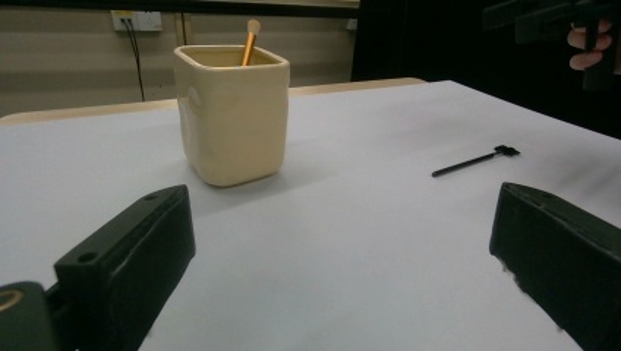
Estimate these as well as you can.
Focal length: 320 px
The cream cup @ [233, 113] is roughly 3.7 inches across.
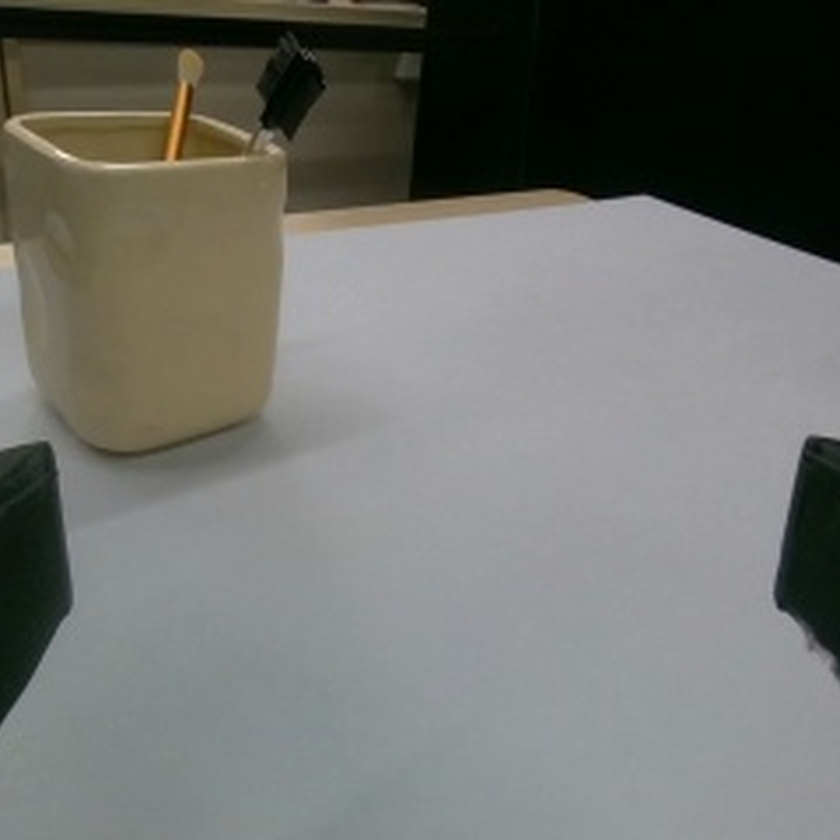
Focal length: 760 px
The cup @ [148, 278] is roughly 3.7 inches across.
